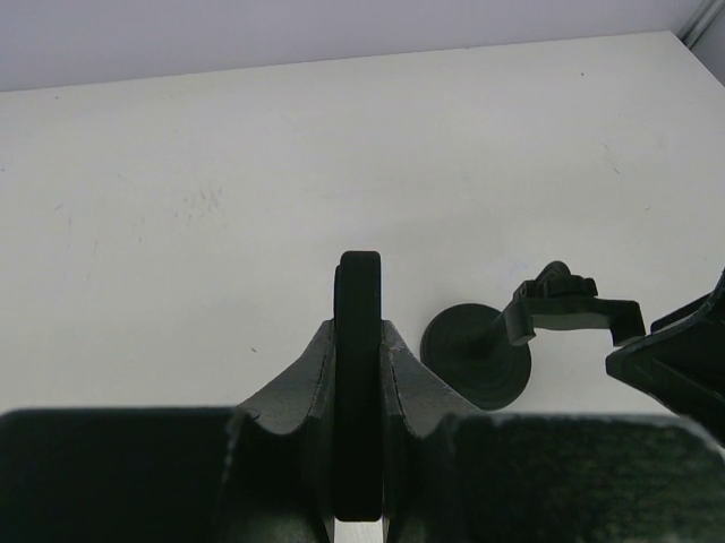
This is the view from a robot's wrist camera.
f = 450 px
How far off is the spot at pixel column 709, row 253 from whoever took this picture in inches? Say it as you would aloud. twenty-one inches
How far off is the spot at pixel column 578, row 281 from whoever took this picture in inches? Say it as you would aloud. eleven inches
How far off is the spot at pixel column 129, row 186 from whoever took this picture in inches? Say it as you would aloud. twenty inches
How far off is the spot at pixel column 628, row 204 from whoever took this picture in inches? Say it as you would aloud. twenty-two inches
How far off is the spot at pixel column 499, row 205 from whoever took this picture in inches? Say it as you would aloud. twenty-two inches
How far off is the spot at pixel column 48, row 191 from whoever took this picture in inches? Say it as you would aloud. twenty inches
